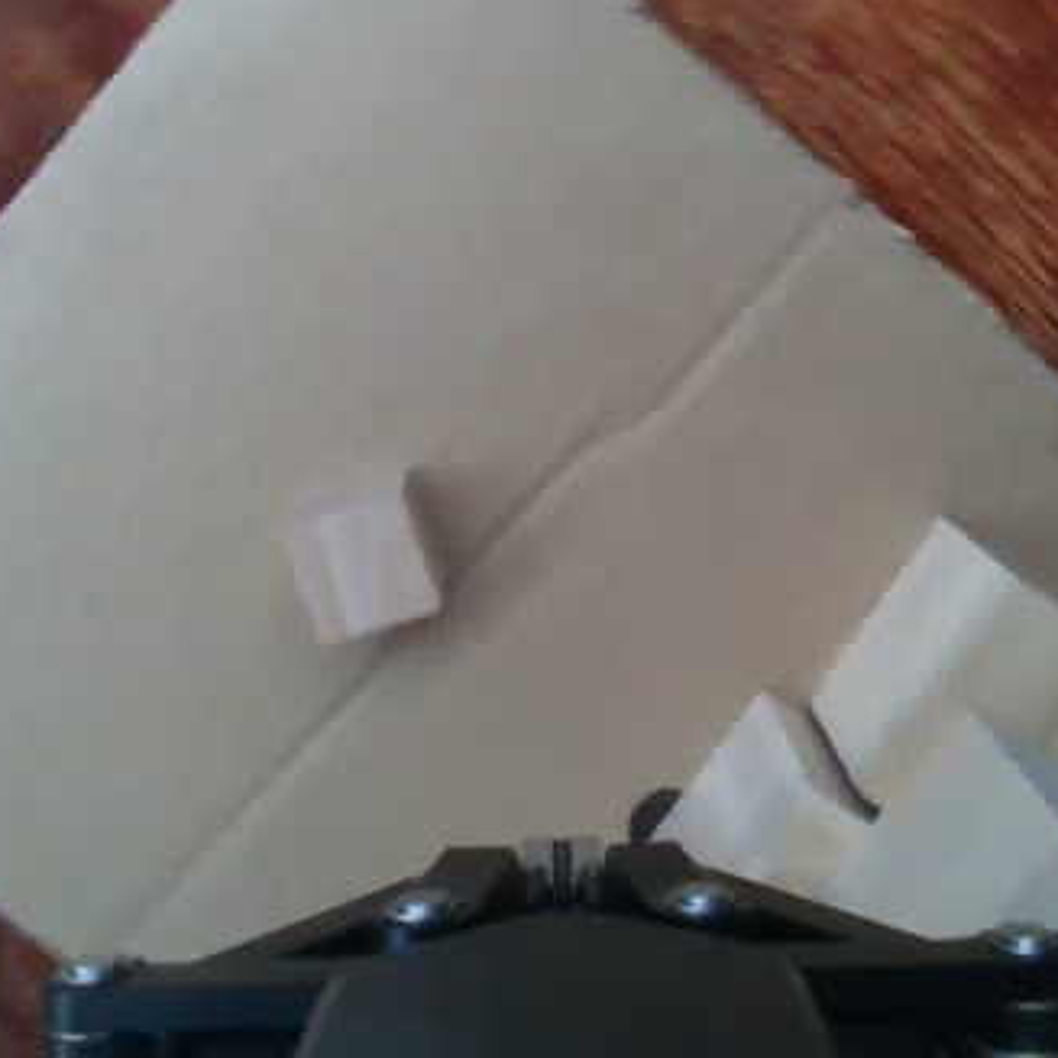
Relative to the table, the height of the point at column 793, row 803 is 6cm.
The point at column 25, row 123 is 0cm above the table.
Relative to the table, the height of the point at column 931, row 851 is 9cm.
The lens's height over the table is 37cm.
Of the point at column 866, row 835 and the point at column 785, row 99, the point at column 866, row 835 is higher.
